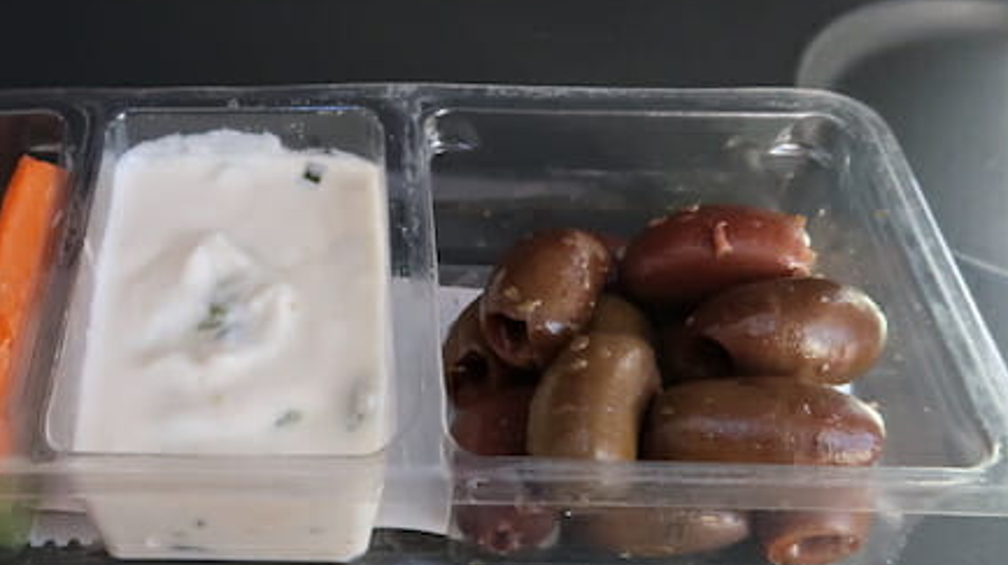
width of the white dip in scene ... 3.6 cm.
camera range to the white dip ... 19.0 cm.
